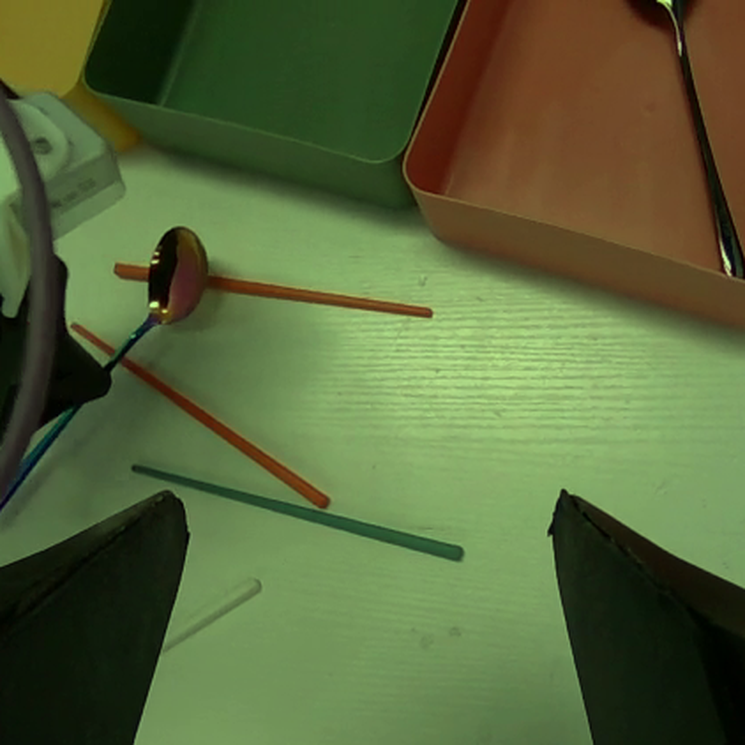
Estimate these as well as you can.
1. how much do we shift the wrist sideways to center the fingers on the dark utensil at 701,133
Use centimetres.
right: 15.3 centimetres
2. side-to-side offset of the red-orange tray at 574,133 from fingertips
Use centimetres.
right: 9.6 centimetres
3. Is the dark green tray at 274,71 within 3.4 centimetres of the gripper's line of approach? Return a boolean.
false
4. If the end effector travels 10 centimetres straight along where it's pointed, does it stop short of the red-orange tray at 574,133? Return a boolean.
true
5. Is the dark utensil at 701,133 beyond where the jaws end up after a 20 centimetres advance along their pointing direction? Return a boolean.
true
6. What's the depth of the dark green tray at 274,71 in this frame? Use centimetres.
around 39.5 centimetres
